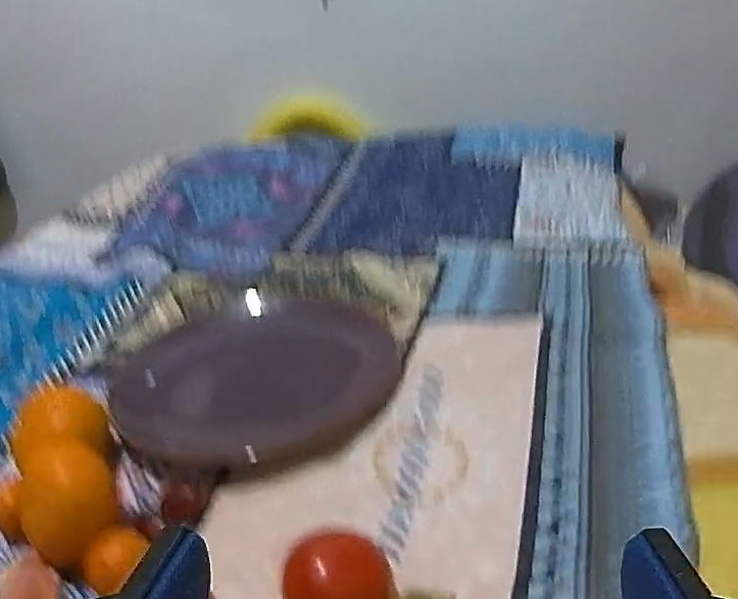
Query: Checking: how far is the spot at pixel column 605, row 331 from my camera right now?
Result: 0.410 meters
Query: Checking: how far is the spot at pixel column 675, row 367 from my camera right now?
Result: 0.372 meters
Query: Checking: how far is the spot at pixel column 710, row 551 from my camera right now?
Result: 0.253 meters
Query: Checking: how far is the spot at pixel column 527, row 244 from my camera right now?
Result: 0.567 meters
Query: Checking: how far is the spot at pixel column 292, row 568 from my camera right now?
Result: 0.239 meters
